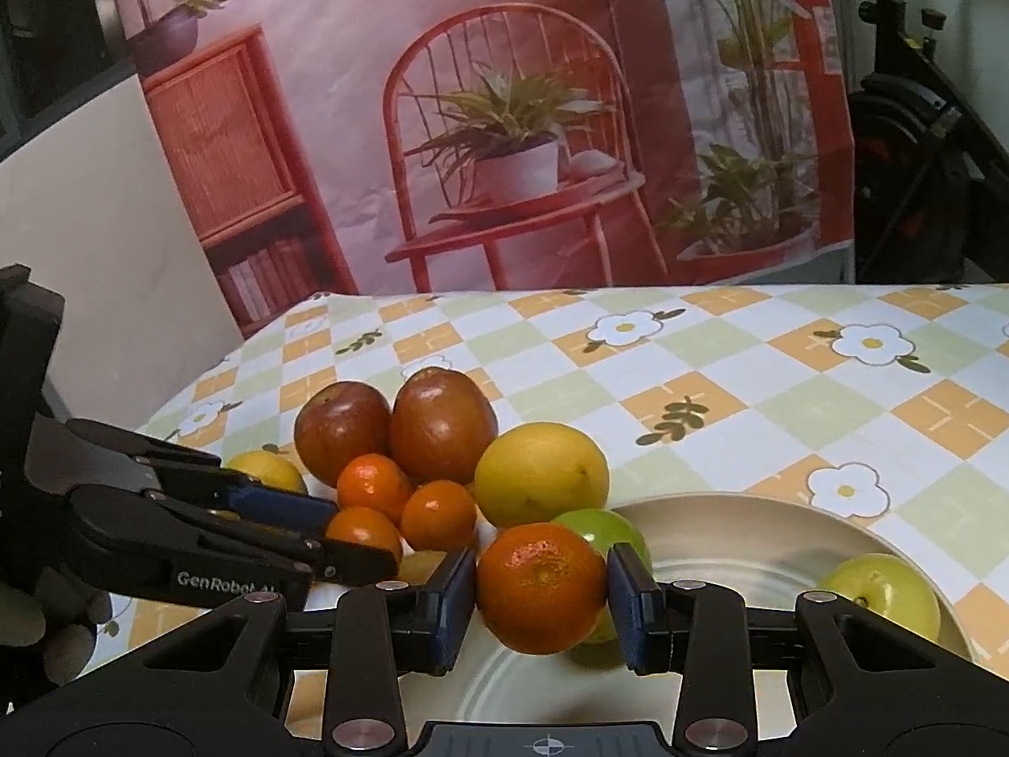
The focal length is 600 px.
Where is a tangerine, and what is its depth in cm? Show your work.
Position in the image: (539, 579)
Endpoints: (541, 523), (541, 654)
Size in the image = 654 − 523 = 131 px
Actual size ≈ 3.2 cm
Depth = focal length × actual size ÷ size in the image = 600 × 3.2 ÷ 131 = 14.7 cm
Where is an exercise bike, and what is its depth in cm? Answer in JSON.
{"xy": [941, 195], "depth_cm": 97.5}
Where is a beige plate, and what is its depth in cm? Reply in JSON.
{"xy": [762, 546], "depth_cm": 22.4}
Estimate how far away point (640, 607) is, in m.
0.103
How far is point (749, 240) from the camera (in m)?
1.117
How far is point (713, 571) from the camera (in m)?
0.228
